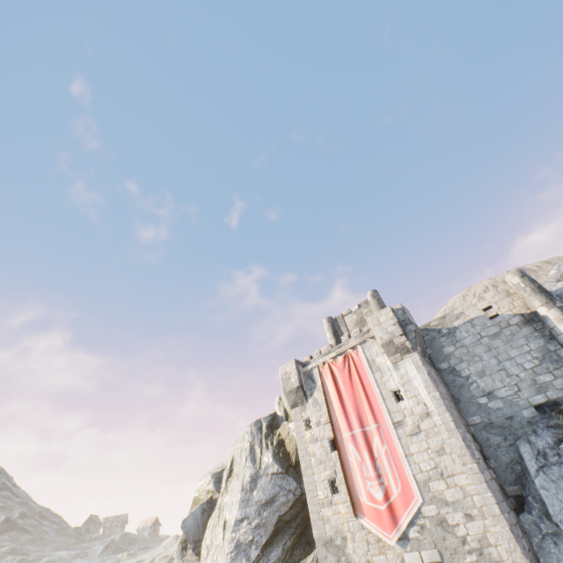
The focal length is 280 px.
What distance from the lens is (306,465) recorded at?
16.5m

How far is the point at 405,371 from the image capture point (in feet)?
49.4

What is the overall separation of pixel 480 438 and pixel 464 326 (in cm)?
587

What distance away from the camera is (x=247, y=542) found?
16.9m

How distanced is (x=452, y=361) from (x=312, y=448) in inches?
380

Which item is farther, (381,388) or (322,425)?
(322,425)

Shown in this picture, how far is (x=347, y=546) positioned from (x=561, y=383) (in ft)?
41.6

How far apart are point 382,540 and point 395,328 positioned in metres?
9.79

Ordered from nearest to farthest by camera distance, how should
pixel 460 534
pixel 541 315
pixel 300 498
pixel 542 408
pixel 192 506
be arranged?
pixel 460 534 → pixel 542 408 → pixel 541 315 → pixel 300 498 → pixel 192 506

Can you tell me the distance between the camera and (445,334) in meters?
17.2

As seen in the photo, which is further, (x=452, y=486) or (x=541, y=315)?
(x=541, y=315)

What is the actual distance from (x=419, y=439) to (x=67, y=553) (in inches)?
3676

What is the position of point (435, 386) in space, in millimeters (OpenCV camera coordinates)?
(7627, 5193, 13906)

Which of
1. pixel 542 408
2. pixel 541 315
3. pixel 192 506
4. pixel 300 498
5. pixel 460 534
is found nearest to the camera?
pixel 460 534

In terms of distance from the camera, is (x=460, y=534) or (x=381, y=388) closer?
(x=460, y=534)

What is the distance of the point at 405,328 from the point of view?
16.0m

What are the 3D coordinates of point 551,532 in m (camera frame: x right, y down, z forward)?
(10.30, 9.60, 10.76)

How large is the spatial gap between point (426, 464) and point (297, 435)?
753 centimetres

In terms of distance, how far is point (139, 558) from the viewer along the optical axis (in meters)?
54.8

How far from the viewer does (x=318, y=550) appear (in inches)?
563

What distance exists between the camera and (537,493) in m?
11.6

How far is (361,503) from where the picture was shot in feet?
45.2

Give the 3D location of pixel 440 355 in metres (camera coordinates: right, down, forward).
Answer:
(9.56, 4.48, 16.95)
